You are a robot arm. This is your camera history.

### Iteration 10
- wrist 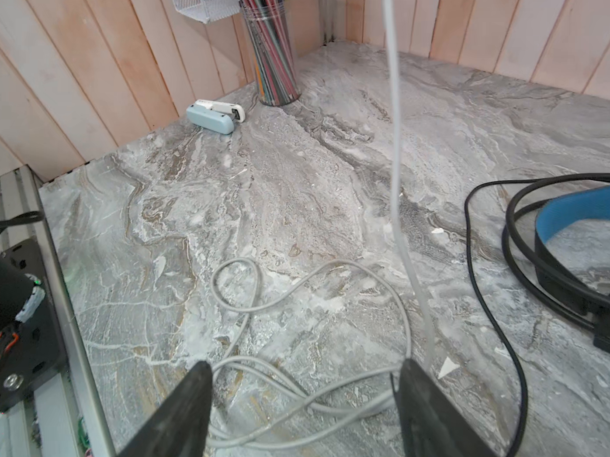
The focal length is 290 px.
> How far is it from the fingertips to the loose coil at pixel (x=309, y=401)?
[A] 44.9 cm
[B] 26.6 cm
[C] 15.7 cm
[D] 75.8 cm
[C] 15.7 cm

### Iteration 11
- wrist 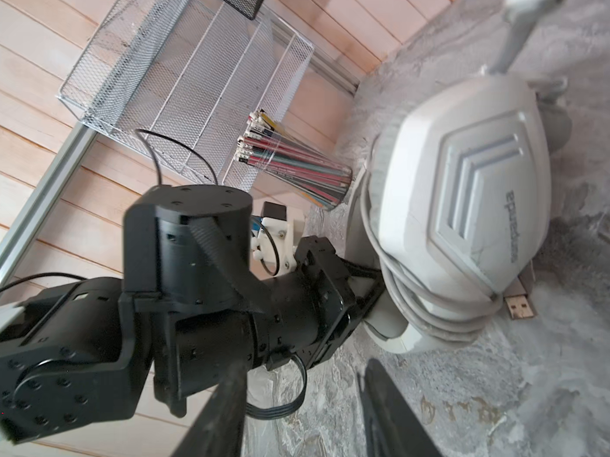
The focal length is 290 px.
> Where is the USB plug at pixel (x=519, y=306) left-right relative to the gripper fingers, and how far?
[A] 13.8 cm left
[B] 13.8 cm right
[B] 13.8 cm right

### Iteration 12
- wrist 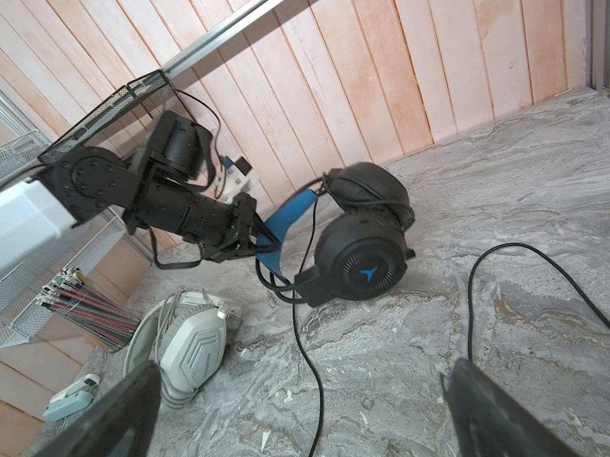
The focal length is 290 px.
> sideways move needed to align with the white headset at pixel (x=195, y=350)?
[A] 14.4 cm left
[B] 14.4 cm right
[A] 14.4 cm left
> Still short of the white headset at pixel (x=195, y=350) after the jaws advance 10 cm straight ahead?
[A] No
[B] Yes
[B] Yes

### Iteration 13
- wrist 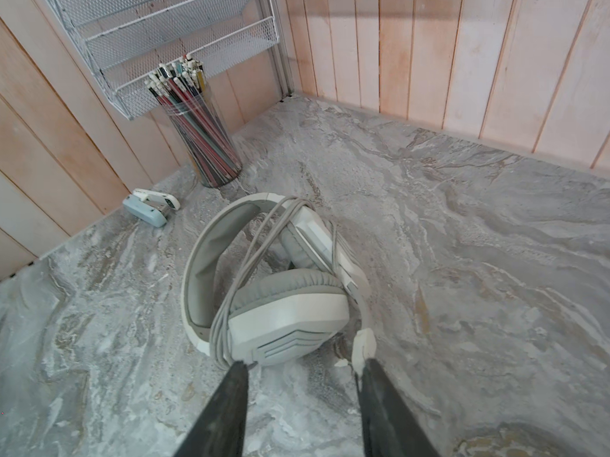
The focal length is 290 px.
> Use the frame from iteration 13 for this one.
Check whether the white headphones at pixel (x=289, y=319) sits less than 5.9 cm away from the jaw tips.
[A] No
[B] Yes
[A] No
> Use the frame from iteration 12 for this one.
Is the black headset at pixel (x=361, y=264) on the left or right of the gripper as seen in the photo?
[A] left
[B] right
[B] right
